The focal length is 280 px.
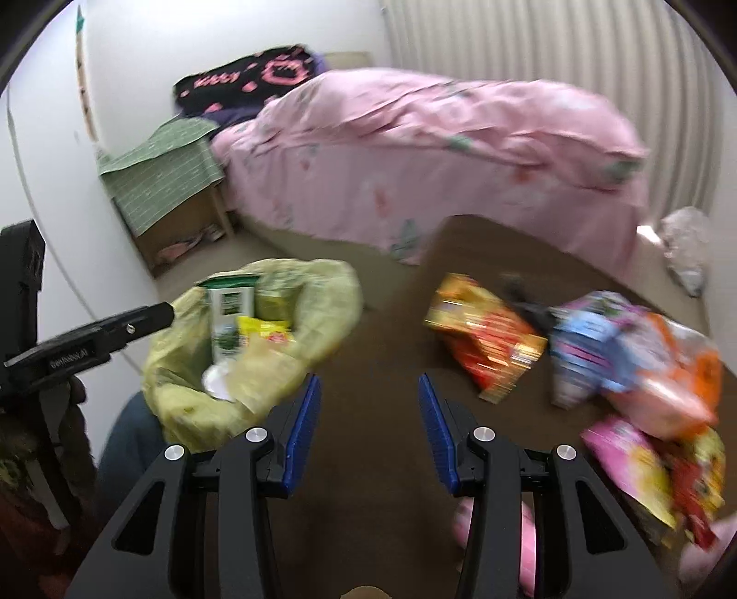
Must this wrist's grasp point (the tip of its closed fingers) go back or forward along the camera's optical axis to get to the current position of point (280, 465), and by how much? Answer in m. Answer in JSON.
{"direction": "back", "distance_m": 0.062}

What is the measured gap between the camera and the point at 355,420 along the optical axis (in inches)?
6.93

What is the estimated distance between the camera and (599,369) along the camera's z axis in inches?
5.99

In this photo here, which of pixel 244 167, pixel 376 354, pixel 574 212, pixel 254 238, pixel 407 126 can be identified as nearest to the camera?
pixel 376 354

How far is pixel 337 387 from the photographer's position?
19.4cm

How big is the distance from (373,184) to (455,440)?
0.589 meters

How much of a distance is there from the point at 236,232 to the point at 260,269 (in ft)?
5.014

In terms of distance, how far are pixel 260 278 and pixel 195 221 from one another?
5.581ft

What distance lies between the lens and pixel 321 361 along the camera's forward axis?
21.1cm

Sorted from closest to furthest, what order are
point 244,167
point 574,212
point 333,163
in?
1. point 574,212
2. point 333,163
3. point 244,167

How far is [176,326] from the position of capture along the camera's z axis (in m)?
0.279

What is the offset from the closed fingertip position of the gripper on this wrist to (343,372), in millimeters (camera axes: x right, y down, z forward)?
(-20, 9, 73)

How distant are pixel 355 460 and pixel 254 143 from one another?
1.121 metres

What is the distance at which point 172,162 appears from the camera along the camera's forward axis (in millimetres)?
1074

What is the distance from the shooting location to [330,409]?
0.182 metres

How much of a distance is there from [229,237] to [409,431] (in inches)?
69.62

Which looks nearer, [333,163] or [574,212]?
[574,212]

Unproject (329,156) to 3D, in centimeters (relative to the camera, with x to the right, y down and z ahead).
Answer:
(-10.1, -37.9, 63.3)

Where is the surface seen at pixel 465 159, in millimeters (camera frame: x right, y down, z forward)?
(150, -236, 386)

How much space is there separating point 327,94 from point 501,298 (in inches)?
21.35

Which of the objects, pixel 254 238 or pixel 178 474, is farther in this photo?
pixel 254 238

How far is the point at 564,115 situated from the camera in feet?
0.769

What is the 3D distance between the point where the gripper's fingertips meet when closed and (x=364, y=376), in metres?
0.071

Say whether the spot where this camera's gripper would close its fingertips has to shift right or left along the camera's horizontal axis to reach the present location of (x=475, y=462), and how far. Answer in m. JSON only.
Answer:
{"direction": "right", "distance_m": 0.028}

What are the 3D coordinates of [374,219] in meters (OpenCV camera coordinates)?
(0.012, -0.209, 0.639)

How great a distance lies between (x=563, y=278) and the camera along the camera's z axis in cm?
25.9
